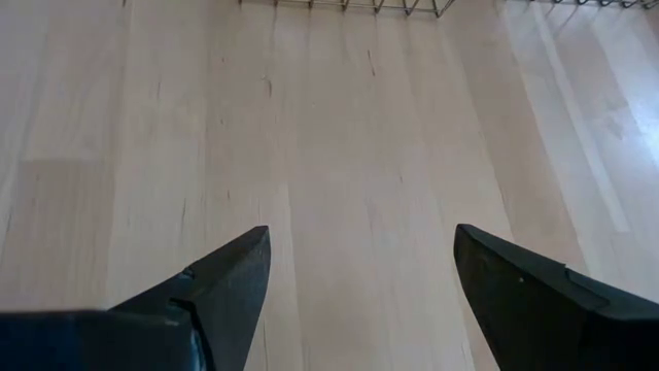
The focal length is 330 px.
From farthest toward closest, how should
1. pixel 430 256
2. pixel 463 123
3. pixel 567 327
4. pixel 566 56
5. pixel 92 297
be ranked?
1. pixel 566 56
2. pixel 463 123
3. pixel 430 256
4. pixel 92 297
5. pixel 567 327

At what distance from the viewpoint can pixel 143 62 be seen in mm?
205

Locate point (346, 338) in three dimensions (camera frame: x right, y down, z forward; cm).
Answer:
(0.9, 7.9, 17.2)

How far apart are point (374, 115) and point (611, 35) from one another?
24.5cm

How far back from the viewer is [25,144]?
17.6cm

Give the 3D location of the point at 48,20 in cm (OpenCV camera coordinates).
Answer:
(-17.2, -10.0, 20.3)

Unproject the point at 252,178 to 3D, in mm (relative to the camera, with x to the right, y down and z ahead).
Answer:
(-44, -3, 192)

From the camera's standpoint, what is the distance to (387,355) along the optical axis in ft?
0.566

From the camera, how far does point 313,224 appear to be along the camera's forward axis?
189 millimetres

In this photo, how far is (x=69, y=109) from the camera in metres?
0.187

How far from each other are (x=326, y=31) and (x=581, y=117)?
20.3 cm

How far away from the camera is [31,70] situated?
0.626ft

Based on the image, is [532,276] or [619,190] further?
[619,190]

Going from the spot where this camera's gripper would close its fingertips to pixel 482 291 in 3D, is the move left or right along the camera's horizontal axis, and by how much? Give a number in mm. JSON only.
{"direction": "right", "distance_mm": 30}

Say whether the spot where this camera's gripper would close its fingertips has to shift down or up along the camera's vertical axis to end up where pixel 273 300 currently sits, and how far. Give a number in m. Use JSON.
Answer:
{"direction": "down", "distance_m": 0.041}

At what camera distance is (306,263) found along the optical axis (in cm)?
18.1

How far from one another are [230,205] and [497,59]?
0.228 m

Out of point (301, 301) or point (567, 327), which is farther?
point (301, 301)

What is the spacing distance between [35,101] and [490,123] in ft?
0.928

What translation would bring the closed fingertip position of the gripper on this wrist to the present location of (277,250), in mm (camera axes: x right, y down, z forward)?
(-39, 17, 72)

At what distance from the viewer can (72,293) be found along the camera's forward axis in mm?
157

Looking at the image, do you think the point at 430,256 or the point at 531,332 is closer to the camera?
the point at 531,332

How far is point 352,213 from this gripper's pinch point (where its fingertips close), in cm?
8.6

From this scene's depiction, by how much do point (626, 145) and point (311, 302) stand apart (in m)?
0.263

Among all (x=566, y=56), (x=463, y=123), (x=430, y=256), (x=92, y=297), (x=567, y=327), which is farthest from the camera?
(x=566, y=56)

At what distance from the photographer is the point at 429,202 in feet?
0.677

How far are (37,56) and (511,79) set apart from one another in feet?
1.035
